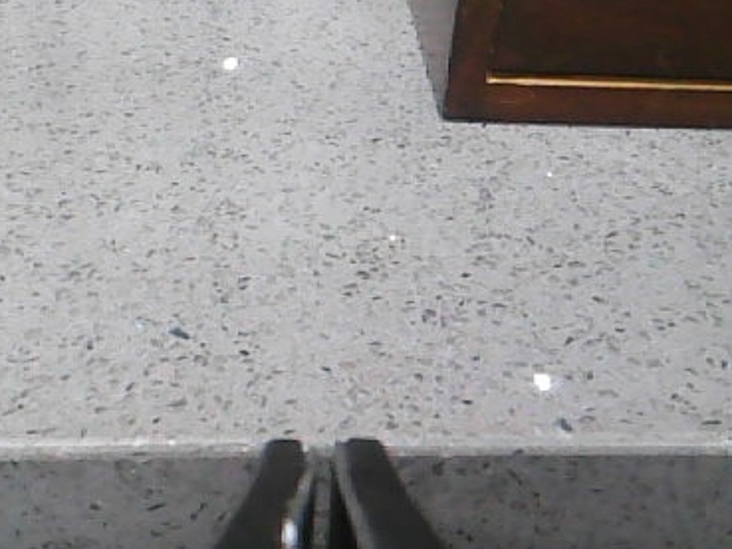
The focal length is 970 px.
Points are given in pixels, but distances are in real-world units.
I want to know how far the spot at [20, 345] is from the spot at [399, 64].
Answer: 7 in
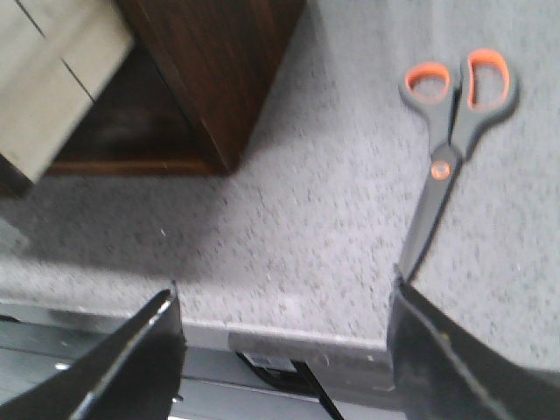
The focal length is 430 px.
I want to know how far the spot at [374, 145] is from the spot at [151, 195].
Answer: 7 in
